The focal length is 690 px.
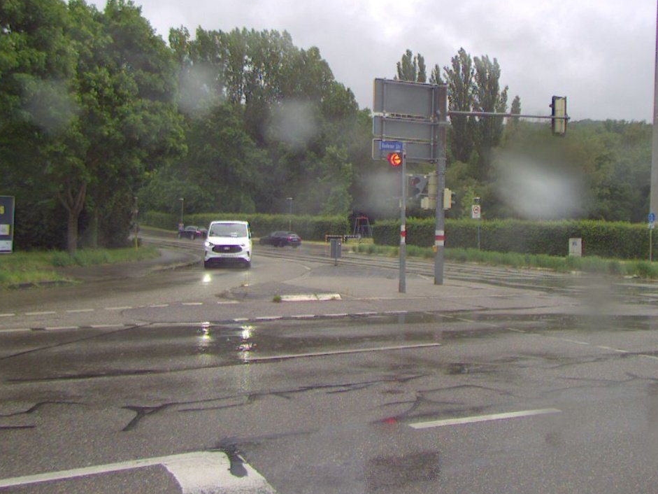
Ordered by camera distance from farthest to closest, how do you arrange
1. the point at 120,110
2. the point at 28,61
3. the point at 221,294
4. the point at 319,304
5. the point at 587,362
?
the point at 120,110 > the point at 28,61 > the point at 221,294 > the point at 319,304 > the point at 587,362

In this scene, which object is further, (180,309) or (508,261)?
(508,261)

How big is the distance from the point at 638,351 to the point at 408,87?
14163 mm

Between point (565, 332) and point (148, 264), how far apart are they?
17253 mm

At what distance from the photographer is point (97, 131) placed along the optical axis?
2736cm

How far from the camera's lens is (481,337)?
9898 mm

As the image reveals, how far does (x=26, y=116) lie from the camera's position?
22.2 metres

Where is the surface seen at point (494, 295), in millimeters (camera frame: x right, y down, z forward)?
(3949, 1106, 16607)

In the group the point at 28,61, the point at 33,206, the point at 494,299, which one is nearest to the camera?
the point at 494,299

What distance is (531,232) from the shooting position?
53365mm

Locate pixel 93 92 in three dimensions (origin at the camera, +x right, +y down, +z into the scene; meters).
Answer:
(-9.85, -6.23, 28.39)

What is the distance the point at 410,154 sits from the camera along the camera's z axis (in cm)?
2148

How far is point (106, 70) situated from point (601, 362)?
89.8 feet

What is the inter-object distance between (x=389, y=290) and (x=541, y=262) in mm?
19569

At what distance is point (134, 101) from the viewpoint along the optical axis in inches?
1120

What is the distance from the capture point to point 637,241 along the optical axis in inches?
1956

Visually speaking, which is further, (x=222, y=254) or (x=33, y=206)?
(x=33, y=206)

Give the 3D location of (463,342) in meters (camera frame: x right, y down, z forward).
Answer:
(1.85, 1.26, 9.55)

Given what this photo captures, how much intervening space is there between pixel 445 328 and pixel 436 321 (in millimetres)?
352

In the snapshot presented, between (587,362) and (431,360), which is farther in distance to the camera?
(431,360)

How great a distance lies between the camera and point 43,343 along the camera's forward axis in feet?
91.5

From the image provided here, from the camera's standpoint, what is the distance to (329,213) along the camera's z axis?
71.6 metres

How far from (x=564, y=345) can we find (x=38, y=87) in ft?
62.0
